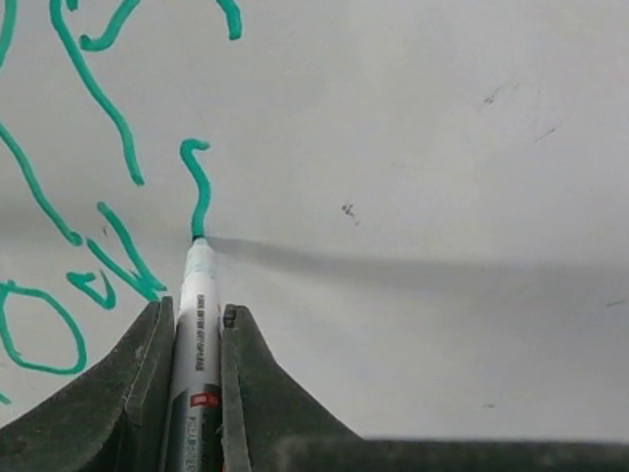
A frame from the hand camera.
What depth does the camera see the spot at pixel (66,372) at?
Around 0.225 m.
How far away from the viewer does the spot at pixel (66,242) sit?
Somewhere near 0.192 m.
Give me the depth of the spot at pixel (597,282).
The spot at pixel (597,282) sits about 0.206 m away.
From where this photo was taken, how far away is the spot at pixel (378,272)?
Approximately 0.202 m.
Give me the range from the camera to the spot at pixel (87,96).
0.165 m, roughly.
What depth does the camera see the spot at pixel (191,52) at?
Estimated at 0.160 m.
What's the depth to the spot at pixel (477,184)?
About 0.185 m from the camera.
